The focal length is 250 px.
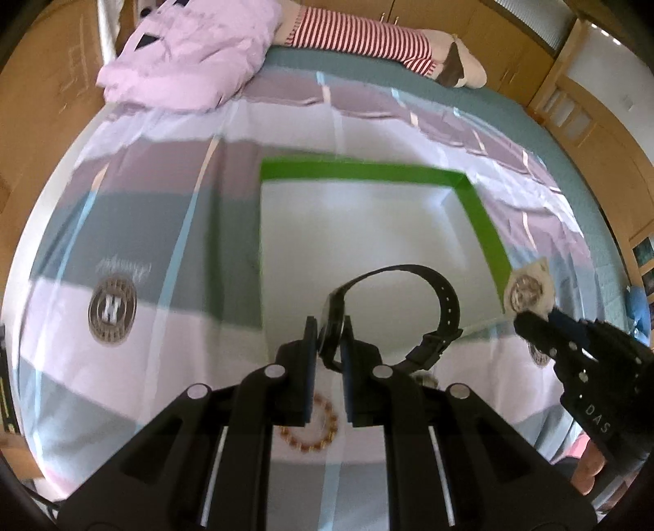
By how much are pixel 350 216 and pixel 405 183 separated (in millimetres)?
88

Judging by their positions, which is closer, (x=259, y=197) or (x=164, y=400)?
(x=164, y=400)

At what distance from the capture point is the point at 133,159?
30.1 centimetres

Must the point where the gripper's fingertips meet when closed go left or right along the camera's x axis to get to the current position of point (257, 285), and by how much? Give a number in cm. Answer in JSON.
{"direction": "left", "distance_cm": 7.3}

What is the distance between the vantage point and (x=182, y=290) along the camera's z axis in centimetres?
23.7

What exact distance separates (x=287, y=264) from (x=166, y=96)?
0.401 m

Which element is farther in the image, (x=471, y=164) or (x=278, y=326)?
(x=471, y=164)

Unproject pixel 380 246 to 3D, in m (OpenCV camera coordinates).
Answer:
(0.066, -0.018, 0.305)

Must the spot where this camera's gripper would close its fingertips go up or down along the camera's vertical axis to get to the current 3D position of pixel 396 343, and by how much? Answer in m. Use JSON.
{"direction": "down", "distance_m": 0.054}

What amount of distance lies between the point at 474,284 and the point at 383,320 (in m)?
0.151

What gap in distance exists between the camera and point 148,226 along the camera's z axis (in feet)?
0.859

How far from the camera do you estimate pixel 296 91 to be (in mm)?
453

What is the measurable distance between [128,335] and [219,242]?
0.154 metres

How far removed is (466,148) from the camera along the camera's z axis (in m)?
0.472

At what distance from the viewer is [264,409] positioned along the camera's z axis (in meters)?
0.062

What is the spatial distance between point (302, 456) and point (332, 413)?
5.5 centimetres

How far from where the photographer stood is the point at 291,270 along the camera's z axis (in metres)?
0.271

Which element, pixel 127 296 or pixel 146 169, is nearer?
pixel 127 296

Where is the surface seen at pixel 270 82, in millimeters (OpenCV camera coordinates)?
(-130, -412, 465)

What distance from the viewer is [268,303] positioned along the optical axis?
9.86 inches

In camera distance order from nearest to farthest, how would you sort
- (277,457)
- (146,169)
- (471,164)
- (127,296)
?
1. (277,457)
2. (127,296)
3. (146,169)
4. (471,164)

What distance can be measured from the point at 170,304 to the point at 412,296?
0.272m

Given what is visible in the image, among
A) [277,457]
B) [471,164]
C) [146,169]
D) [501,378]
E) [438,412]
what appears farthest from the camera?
[471,164]

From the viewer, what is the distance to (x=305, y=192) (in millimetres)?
302

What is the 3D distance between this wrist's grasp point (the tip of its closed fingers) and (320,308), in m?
0.129

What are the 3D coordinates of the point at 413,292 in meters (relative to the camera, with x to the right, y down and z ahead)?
(0.102, 0.038, 0.282)

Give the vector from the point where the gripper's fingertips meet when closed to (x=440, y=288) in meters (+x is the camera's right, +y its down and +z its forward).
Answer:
(0.066, -0.018, 0.004)
